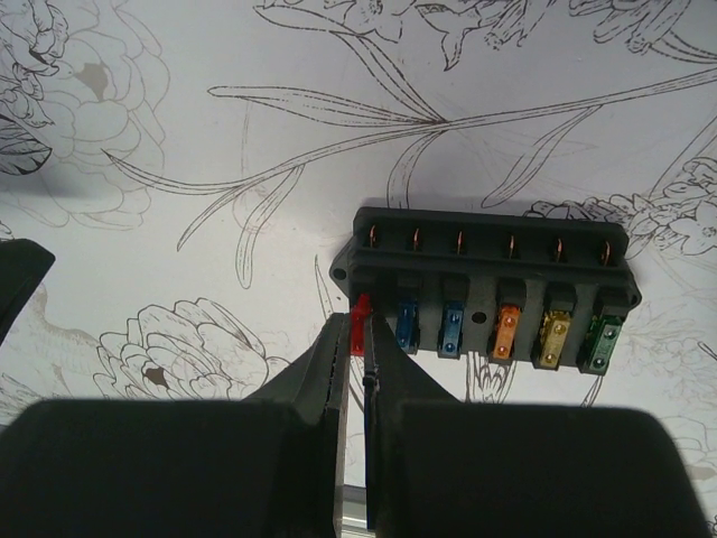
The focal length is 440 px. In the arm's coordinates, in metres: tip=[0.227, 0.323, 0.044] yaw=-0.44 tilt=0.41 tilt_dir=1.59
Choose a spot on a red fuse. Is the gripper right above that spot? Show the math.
Red fuse: at (362, 308)
Going straight down, the gripper lands at: (353, 304)
Gap right in the image ≈ 0.005 m
Gap up in the image ≈ 0.005 m
Image right, in the arm's axes = (cos(yaw), sin(yaw)) = (cos(-0.44), sin(-0.44)) = (0.905, -0.426)
Image up, in the arm's axes = (-sin(yaw), cos(yaw)) = (0.426, 0.905)
Move = gap right * image right + gap up * image up = 0.005 * (0.905, -0.426) + 0.005 * (0.426, 0.905) = (0.007, 0.002) m
Goal = tip + move = (0.227, 0.323) + (0.007, 0.002) = (0.234, 0.325) m
Distance to move = sqrt(0.007^2 + 0.002^2) = 0.007 m
Lined up (within 0.02 m)? 0.007 < 0.02, so yes
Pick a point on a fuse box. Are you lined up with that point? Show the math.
Fuse box: at (541, 291)
Going straight down, the gripper lands at: (353, 304)
Gap right in the image ≈ 0.064 m
Gap up in the image ≈ 0.010 m
Image right, in the arm's axes = (cos(yaw), sin(yaw)) = (cos(-0.44), sin(-0.44)) = (0.905, -0.426)
Image up, in the arm's axes = (-sin(yaw), cos(yaw)) = (0.426, 0.905)
Move = gap right * image right + gap up * image up = 0.064 * (0.905, -0.426) + 0.010 * (0.426, 0.905) = (0.062, -0.018) m
Goal = tip + move = (0.227, 0.323) + (0.062, -0.018) = (0.289, 0.305) m
Distance to move = sqrt(0.062^2 + (-0.018)^2) = 0.065 m
Lined up (within 0.02 m)? 0.065 >= 0.02, so no
